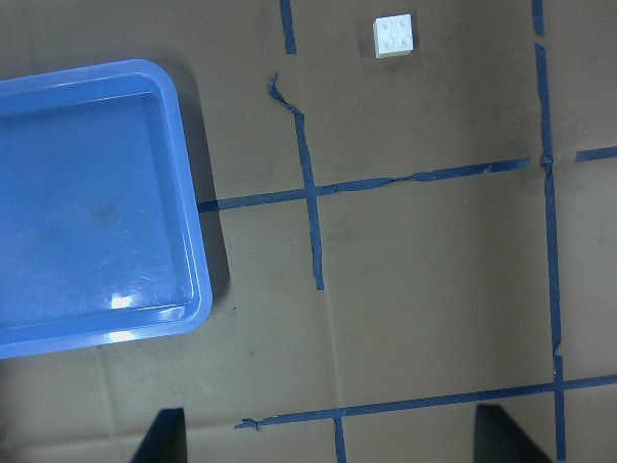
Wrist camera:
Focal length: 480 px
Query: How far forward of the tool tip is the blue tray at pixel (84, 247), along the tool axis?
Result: Approx. 33.6 cm.
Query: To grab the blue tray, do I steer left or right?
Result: Left.
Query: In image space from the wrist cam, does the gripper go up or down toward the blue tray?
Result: Up.
